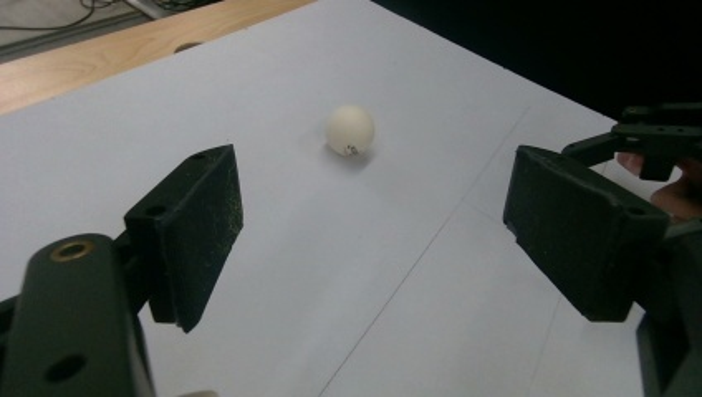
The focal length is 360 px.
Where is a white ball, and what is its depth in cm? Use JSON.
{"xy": [350, 129], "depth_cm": 27.0}
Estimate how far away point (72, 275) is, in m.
0.061
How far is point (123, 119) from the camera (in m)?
0.282
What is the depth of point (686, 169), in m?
0.274
